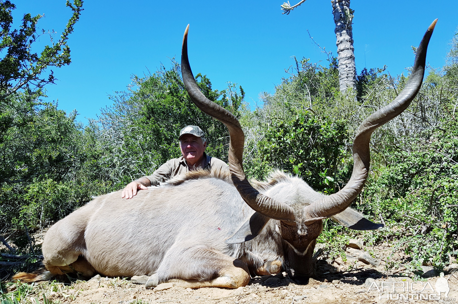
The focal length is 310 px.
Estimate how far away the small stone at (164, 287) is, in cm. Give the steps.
Edge pixels: (153, 288), (173, 284)
Actual size ≈ 22.6 cm
Size in pixels = sqrt((173 - 153)^2 + (288 - 284)^2) = 20 px
Distance from the camera = focal length * actual size / size in pixels = 310 * 22.6 / 20 = 350.3 cm
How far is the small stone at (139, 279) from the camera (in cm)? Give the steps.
Edge pixels: (130, 279), (148, 279)
Actual size ≈ 22.1 cm
Size in pixels = 148 - 130 = 18 px
Distance from the camera = focal length * actual size / size in pixels = 310 * 22.1 / 18 = 380.6 cm
